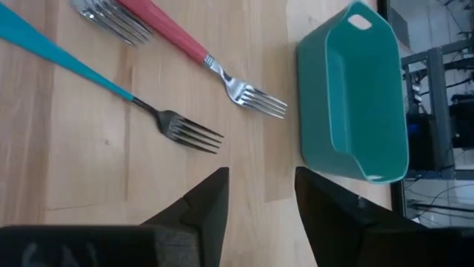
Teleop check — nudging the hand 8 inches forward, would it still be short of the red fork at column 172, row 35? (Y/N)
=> N
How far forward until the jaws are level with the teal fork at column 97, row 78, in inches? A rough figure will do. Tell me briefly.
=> Still 3 inches.
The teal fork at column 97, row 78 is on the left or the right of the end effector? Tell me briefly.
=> Left, I think.
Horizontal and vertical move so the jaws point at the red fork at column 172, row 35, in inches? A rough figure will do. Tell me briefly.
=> Just 3 inches to the left and 2 inches up.
